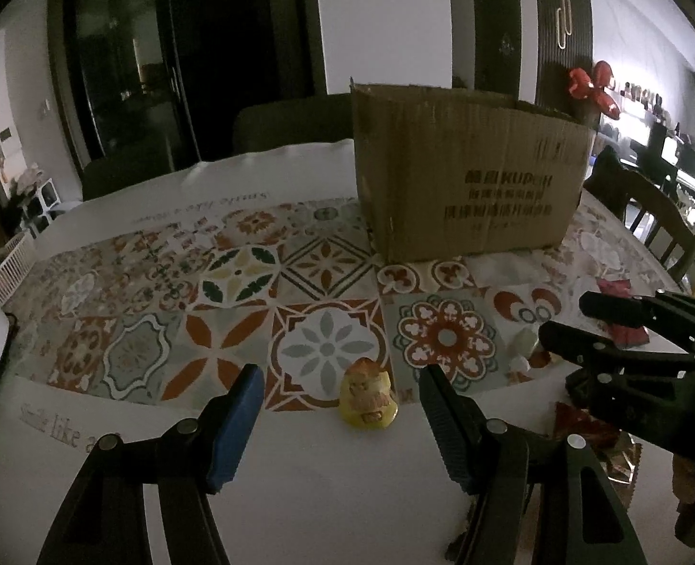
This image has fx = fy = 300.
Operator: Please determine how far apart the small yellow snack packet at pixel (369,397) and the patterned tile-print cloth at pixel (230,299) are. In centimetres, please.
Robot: 15.9
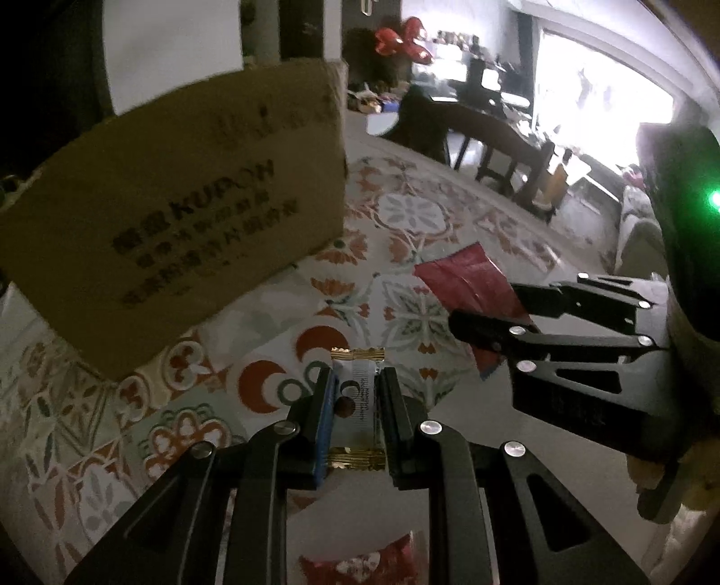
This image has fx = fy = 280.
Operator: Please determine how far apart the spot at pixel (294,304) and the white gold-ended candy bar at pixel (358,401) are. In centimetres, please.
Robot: 9.9
